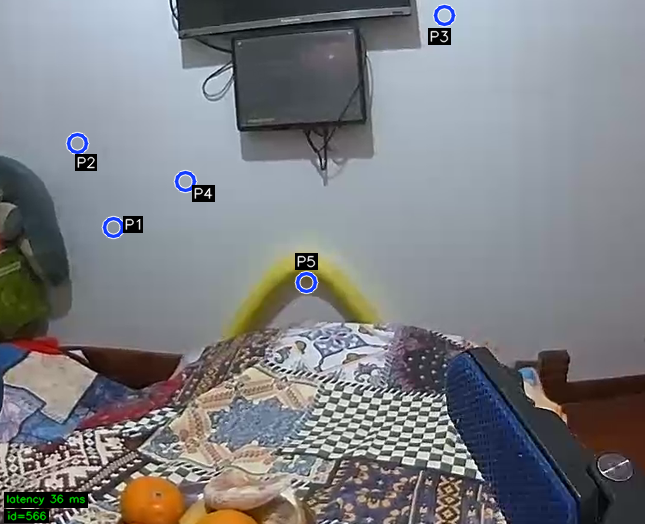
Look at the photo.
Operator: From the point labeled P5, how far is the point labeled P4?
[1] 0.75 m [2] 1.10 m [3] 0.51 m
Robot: [3] 0.51 m
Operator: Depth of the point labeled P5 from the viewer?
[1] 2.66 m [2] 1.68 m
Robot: [2] 1.68 m
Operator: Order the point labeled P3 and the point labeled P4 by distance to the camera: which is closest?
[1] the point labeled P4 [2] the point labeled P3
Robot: [2] the point labeled P3
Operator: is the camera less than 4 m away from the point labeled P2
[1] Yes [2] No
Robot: [1] Yes
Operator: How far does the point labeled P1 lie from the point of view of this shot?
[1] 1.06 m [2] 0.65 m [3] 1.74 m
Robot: [3] 1.74 m
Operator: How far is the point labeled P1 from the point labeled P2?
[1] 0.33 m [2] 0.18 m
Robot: [1] 0.33 m
